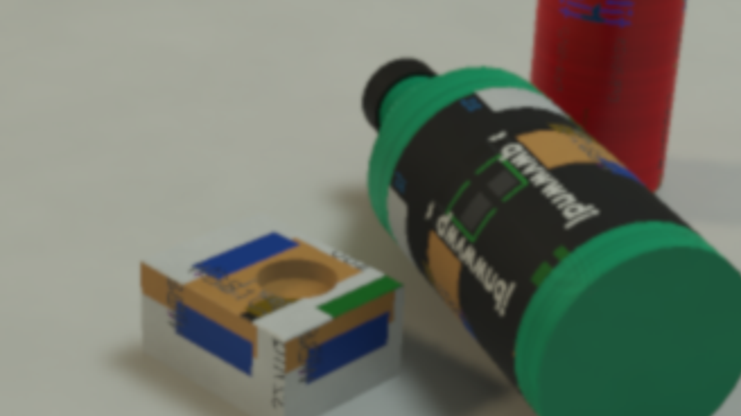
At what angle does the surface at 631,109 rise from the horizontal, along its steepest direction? around 90°
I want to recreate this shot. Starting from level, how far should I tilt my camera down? around 27°
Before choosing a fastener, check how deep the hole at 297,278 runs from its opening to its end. around 0.7 cm
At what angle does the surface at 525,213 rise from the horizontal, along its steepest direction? around 38°
